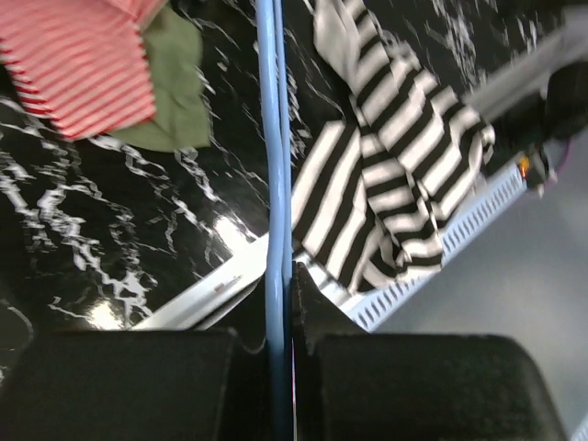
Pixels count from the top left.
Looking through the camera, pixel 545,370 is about 522 millimetres away.
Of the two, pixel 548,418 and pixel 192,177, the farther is pixel 192,177.
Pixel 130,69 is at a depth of 332 millimetres.
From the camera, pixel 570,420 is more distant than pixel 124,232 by 157 millimetres.
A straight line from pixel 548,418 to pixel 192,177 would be 398 millimetres long.
